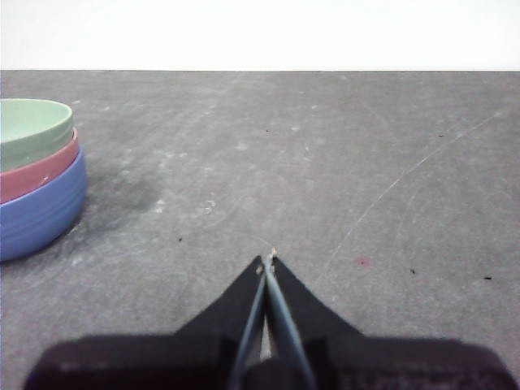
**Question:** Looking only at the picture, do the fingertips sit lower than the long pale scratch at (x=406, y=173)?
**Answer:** Yes.

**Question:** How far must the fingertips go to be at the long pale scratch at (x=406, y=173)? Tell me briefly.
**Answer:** approx 308 mm

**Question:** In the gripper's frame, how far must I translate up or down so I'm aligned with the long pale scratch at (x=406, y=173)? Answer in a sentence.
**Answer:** It's 51 mm down.

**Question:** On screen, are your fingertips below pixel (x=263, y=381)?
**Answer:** No.

